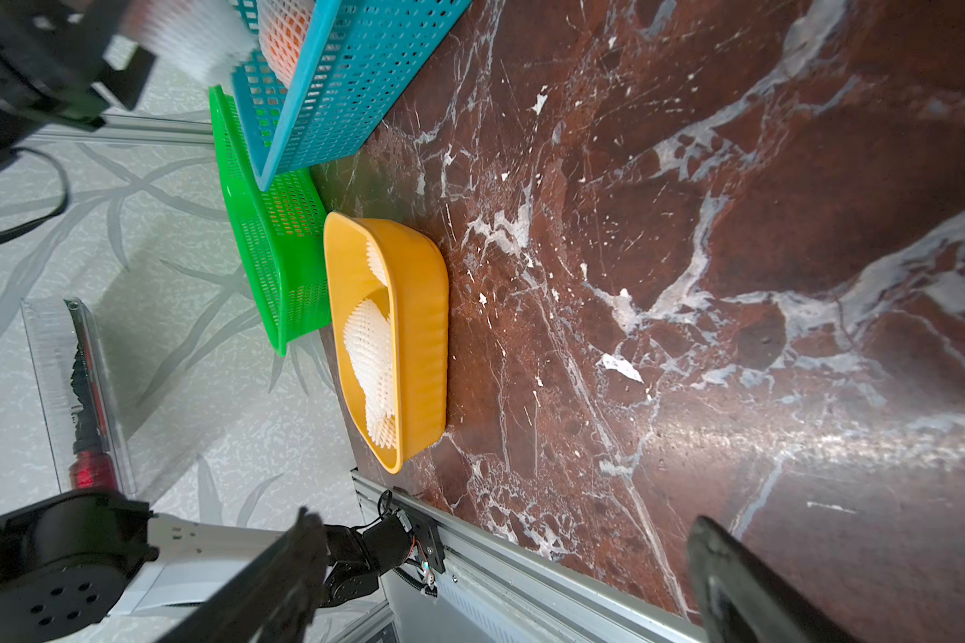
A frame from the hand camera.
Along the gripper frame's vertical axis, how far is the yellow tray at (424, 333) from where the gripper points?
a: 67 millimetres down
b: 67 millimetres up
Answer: a
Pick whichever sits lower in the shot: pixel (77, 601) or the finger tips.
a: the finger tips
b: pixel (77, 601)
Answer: b
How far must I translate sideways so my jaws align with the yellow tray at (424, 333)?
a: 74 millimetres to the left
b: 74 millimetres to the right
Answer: a
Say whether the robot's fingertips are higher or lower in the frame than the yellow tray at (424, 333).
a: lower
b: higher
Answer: a
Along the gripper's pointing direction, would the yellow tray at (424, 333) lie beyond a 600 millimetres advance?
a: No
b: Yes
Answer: a
